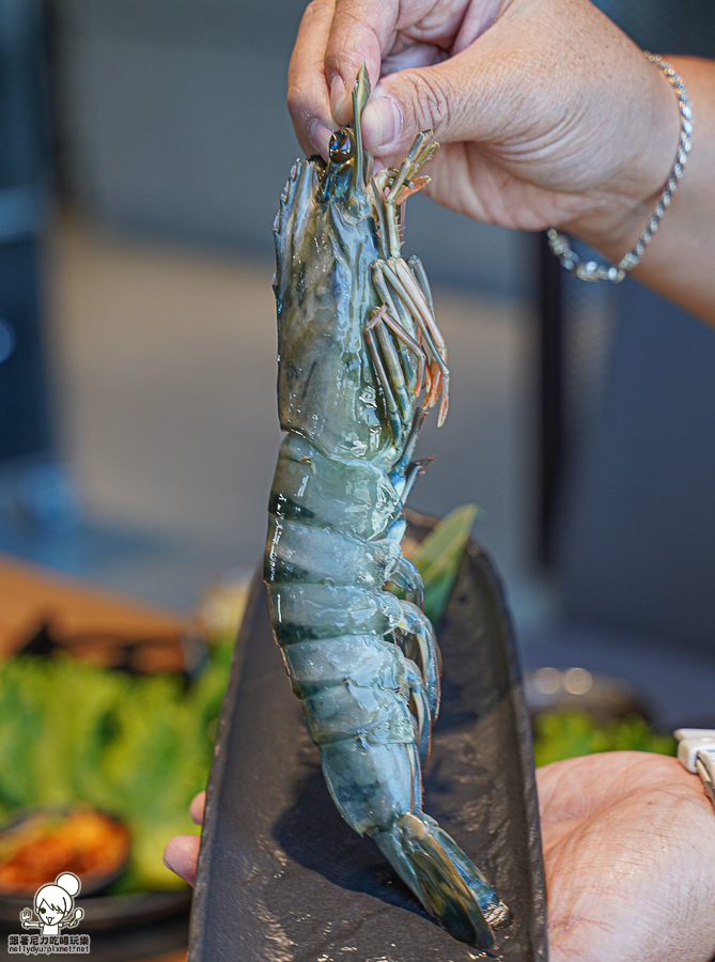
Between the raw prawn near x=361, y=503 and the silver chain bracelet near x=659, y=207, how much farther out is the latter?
128 mm farther.
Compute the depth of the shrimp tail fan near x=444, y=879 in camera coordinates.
The shrimp tail fan near x=444, y=879 sits about 426 mm away.
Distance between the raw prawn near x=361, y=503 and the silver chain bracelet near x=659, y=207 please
I get 196 mm.
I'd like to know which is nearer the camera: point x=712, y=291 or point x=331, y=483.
Pretty sure it's point x=331, y=483.
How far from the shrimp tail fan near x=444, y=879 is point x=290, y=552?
About 96 mm.
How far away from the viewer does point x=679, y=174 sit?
Roughly 561 mm.
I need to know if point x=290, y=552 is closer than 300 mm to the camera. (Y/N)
N
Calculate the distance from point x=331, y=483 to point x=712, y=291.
Looks like 216 mm.
